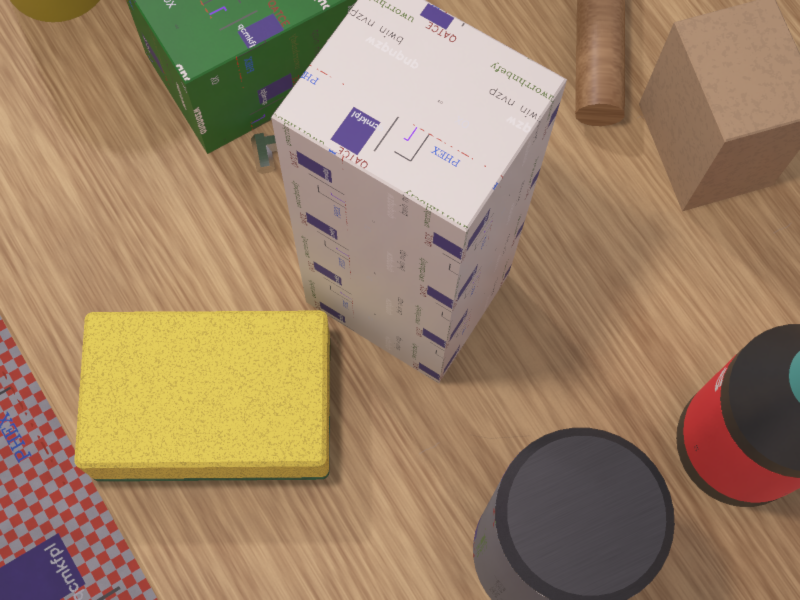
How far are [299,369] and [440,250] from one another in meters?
0.14

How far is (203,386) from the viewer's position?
0.55 m

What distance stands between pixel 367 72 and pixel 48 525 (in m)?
0.98

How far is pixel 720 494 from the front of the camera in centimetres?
55.8

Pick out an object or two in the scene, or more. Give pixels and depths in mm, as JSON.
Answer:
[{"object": "box", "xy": [725, 102], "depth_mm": 542}, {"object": "sponge", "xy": [204, 396], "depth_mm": 543}]

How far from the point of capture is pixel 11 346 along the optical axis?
1329 millimetres

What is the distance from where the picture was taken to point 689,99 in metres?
0.56

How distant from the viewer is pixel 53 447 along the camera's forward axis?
4.249 feet

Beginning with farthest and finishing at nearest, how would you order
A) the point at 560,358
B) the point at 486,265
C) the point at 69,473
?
the point at 69,473
the point at 560,358
the point at 486,265

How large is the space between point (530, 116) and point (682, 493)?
239 mm

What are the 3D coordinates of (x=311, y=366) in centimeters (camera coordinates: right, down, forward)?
(-4.0, 3.0, 54.8)

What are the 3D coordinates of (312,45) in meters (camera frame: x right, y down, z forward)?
(-0.042, -0.121, 0.583)

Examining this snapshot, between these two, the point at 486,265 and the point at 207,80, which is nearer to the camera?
the point at 486,265

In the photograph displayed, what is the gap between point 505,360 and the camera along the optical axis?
58.9cm

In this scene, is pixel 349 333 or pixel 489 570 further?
pixel 349 333

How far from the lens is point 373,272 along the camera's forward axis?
1.610ft

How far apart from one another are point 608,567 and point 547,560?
0.072ft

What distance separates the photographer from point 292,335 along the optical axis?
55.2 centimetres
